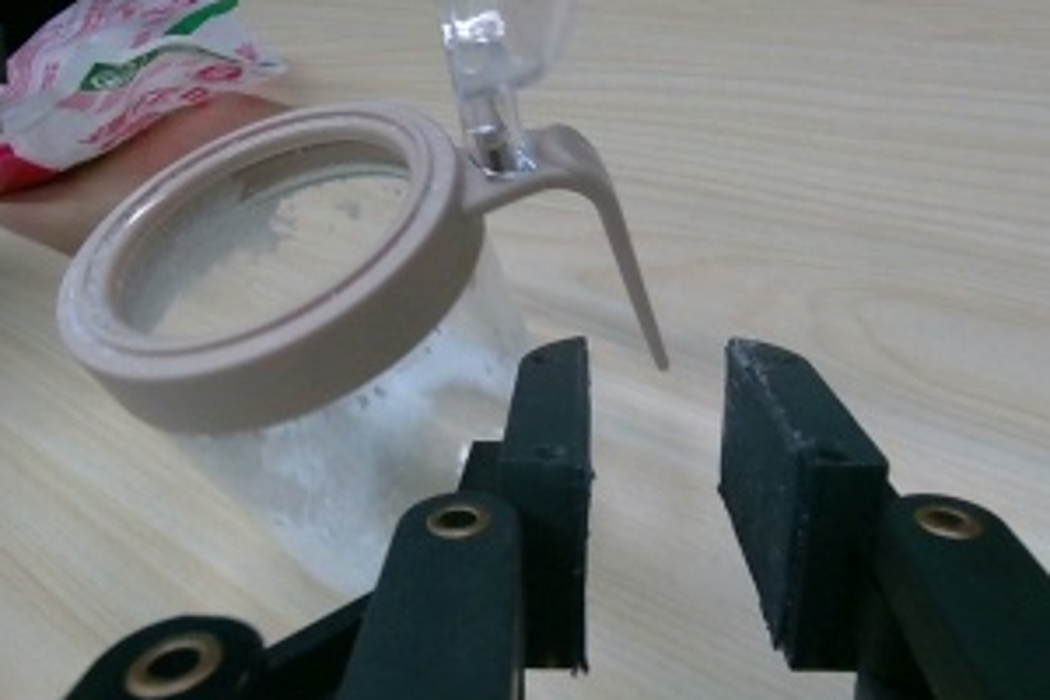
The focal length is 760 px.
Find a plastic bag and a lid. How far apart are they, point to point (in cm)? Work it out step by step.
Plastic bag: pixel (145, 47), depth ≈ 30.6 cm
Lid: pixel (341, 278), depth ≈ 12.4 cm
Gap across the image ≈ 17.9 cm
Depth gap = 30.6 - 12.4 = 18.2 cm
Distance = sqrt(gap across the image^2 + depth gap^2) = sqrt(17.9^2 + 18.2^2) = 25.5 cm
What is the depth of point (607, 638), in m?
0.171
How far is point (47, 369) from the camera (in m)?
0.283
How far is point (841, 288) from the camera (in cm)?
22.6
